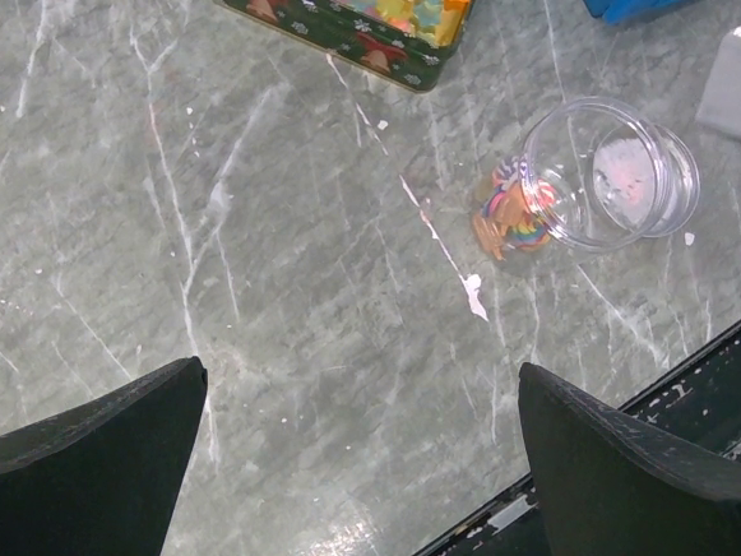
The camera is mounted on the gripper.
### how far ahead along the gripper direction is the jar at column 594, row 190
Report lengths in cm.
24.2 cm

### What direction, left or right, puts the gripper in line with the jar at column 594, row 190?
right

